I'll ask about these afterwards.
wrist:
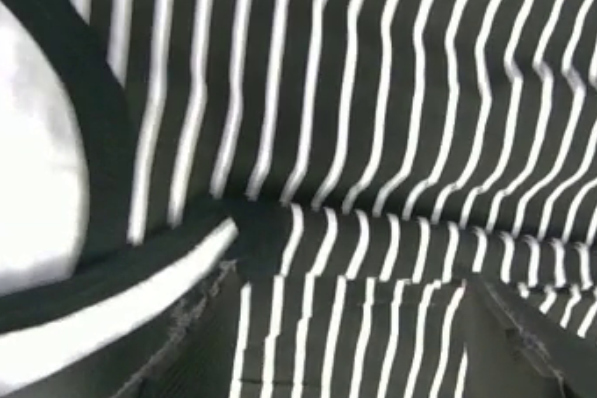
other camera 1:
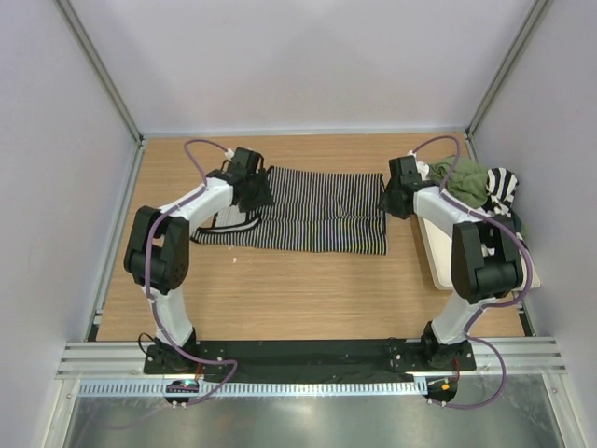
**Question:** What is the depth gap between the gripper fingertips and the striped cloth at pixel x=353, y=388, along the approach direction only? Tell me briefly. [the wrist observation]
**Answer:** Around 1.4 cm forward.

